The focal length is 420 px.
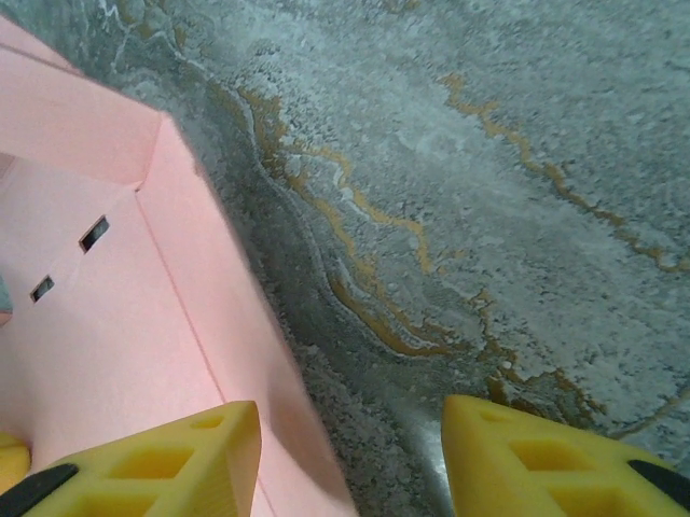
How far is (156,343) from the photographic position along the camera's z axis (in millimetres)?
133

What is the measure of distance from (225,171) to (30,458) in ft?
0.541

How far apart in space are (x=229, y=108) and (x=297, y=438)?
92 mm

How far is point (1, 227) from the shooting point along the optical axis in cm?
17.5

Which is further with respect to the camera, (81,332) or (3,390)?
(3,390)

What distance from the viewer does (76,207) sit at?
0.145 meters

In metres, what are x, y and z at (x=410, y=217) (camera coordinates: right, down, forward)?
(0.015, -0.010, 0.096)

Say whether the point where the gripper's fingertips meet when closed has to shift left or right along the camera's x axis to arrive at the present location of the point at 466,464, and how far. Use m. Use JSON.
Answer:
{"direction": "right", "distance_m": 0.021}

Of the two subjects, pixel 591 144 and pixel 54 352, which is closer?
pixel 591 144

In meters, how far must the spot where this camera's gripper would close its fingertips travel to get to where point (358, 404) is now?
0.014

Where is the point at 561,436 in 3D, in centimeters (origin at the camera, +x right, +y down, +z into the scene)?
(3.7, 3.0, 7.1)

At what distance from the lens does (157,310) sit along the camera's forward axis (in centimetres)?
13.0

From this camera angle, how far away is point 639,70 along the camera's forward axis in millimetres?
75

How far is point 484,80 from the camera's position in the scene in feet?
0.283

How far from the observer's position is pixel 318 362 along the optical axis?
0.111m

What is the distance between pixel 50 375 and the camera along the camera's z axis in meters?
0.169

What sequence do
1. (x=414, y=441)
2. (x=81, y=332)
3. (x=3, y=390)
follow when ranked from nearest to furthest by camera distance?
1. (x=414, y=441)
2. (x=81, y=332)
3. (x=3, y=390)

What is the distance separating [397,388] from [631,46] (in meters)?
0.084

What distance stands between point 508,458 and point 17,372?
20.5cm

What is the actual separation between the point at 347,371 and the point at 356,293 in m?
0.020

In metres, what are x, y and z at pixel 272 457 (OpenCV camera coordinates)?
(-0.020, 0.055, 0.115)

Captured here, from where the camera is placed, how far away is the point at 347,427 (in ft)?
0.358

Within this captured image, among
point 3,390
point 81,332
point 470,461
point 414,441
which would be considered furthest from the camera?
point 3,390

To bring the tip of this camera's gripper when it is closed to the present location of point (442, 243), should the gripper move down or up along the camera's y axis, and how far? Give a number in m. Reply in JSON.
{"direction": "up", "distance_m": 0.039}

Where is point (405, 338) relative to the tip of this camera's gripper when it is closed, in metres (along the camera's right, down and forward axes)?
(0.013, -0.017, 0.006)

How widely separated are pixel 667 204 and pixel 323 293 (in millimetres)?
74
